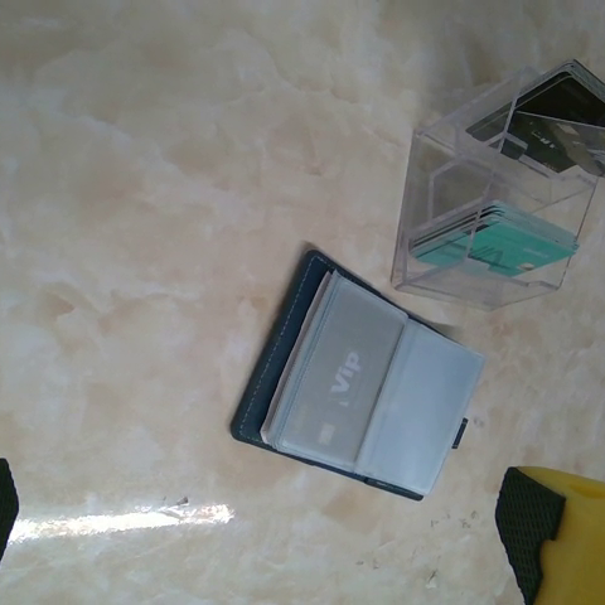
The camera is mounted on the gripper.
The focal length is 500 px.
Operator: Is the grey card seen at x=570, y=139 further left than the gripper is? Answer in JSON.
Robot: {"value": false}
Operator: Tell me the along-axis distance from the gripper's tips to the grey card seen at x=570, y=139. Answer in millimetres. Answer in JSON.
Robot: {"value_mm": 217}
